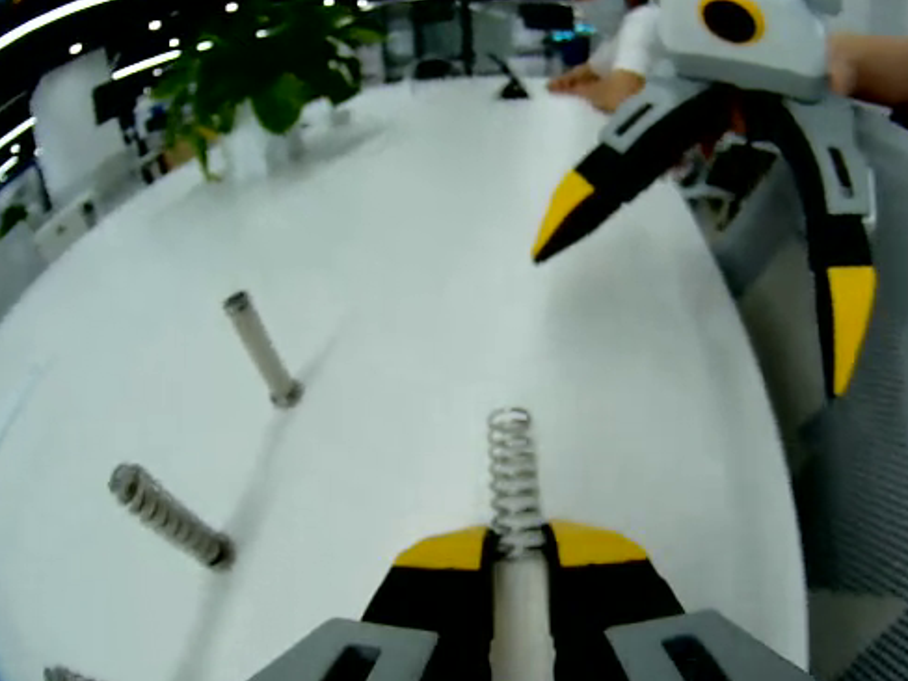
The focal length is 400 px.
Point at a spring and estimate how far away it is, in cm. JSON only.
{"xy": [510, 443], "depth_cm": 13.9}
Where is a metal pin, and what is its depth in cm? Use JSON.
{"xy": [283, 387], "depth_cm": 15.8}
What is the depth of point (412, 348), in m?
0.19
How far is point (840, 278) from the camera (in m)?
0.11
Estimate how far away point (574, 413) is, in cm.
15.9
